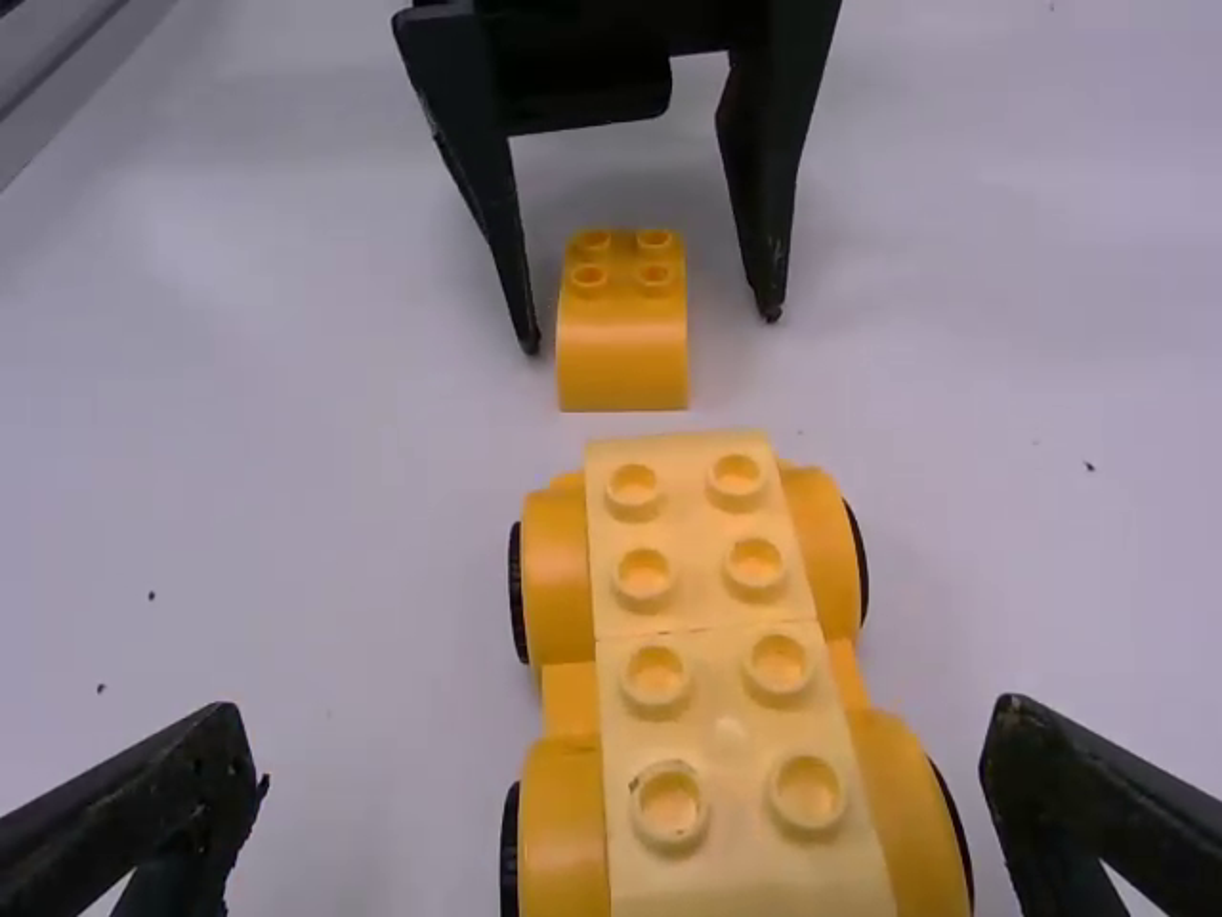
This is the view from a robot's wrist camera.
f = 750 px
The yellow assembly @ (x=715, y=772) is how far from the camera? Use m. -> 0.092 m
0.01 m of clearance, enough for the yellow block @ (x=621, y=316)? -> no
